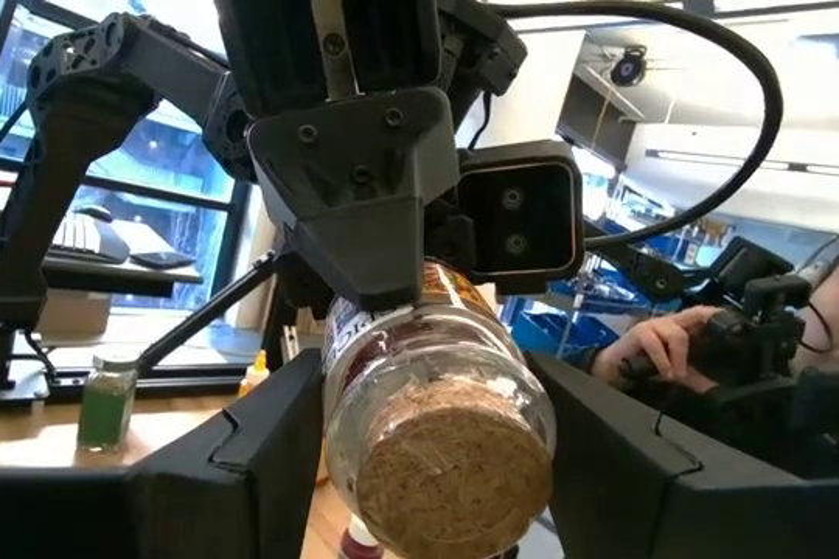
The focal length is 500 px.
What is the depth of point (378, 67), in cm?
14.9
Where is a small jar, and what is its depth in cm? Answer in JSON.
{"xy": [111, 385], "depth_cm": 52.7}
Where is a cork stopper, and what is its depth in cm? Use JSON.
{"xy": [452, 483], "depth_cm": 7.5}
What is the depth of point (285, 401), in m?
0.08
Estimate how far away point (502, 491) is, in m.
0.07
